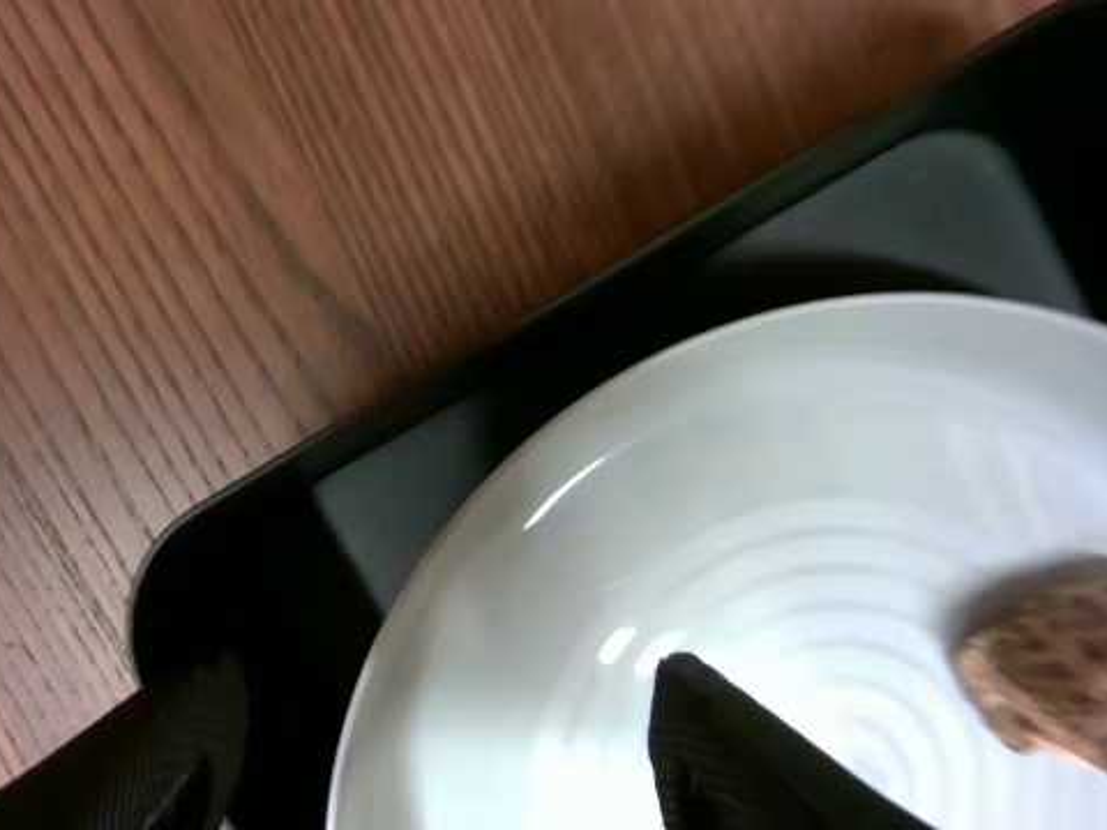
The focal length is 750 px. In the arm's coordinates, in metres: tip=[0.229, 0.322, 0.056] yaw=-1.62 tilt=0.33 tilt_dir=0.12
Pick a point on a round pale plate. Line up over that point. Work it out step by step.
Round pale plate: pixel (875, 450)
Where the gripper would land: (457, 576)
Offset right in the image ≈ 0.079 m
Offset up in the image ≈ 0.022 m
Image right, in the arm's axes = (cos(yaw), sin(yaw)) = (cos(-1.62), sin(-1.62)) = (-0.049, -0.999)
Image up, in the arm's axes = (-sin(yaw), cos(yaw)) = (0.999, -0.049)
Move = offset right × image right + offset up × image up = 0.079 × (-0.049, -0.999) + 0.022 × (0.999, -0.049) = (0.018, -0.080) m
New position = tip + move = (0.229, 0.322) + (0.018, -0.080) = (0.247, 0.242) m
Length of the move = √(0.018² + (-0.080)²) = 0.082 m
Lined up to begin with (within 0.02 m)? 0.082 ≥ 0.02, so no
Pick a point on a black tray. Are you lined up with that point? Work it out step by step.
Black tray: pixel (997, 192)
Where the gripper would land: (457, 576)
Offset right in the image ≈ 0.102 m
Offset up in the image ≈ 0.071 m
Image right, in the arm's axes = (cos(yaw), sin(yaw)) = (cos(-1.62), sin(-1.62)) = (-0.049, -0.999)
Image up, in the arm's axes = (-sin(yaw), cos(yaw)) = (0.999, -0.049)
Move = offset right × image right + offset up × image up = 0.102 × (-0.049, -0.999) + 0.071 × (0.999, -0.049) = (0.066, -0.105) m
New position = tip + move = (0.229, 0.322) + (0.066, -0.105) = (0.295, 0.217) m
Length of the move = √(0.066² + (-0.105)²) = 0.124 m
Lined up (within 0.02 m)? 0.124 ≥ 0.02, so no
